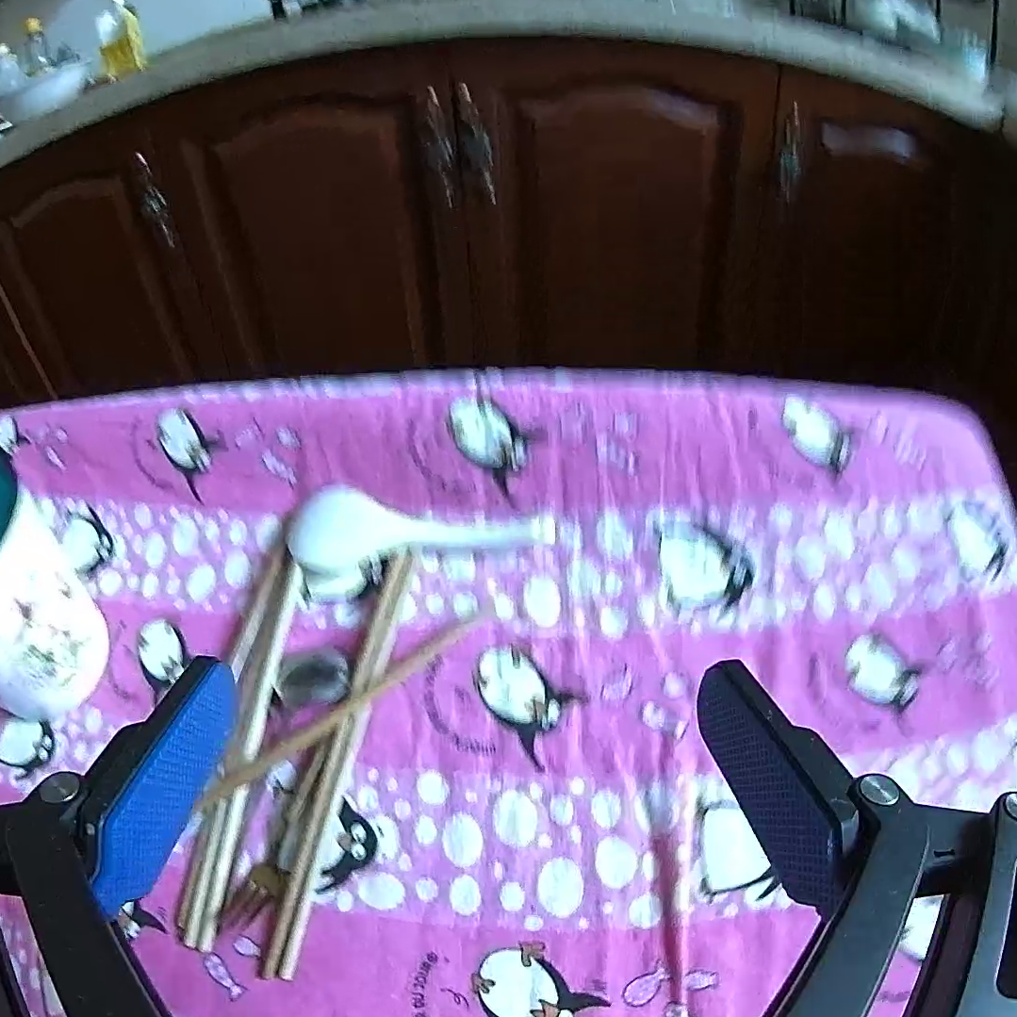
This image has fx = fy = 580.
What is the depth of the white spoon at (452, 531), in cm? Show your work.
Physical size ≈ 14.5 cm
Opposite edges: (287, 531), (553, 531)
Size in pixels = 553 − 287 = 266 px
Distance from the camera = focal length × physical size / size in pixels = 580 × 14.5 / 266 = 31.6 cm
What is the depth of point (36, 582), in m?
0.23
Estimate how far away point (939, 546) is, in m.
0.25
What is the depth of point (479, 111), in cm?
56.7
